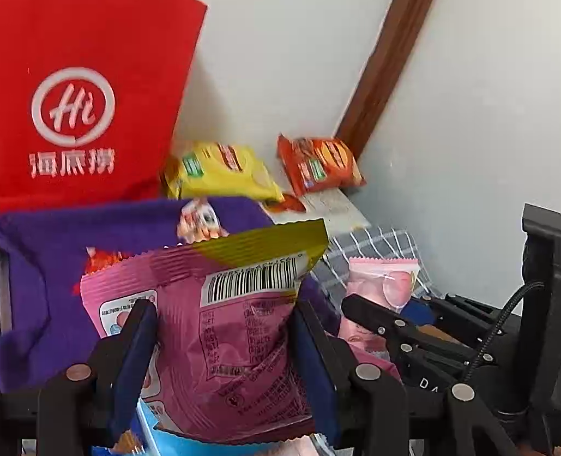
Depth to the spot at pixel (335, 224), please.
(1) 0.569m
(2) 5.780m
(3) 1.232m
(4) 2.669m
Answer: (1) 0.569m
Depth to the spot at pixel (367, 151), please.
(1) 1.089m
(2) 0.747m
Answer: (2) 0.747m
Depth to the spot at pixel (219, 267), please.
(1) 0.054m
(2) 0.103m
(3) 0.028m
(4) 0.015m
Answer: (2) 0.103m
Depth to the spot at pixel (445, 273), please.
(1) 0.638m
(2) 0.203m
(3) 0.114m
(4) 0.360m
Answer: (1) 0.638m
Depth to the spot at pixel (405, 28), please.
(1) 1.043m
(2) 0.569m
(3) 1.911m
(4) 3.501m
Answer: (2) 0.569m
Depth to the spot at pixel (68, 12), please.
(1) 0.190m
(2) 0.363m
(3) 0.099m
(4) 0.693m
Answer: (1) 0.190m
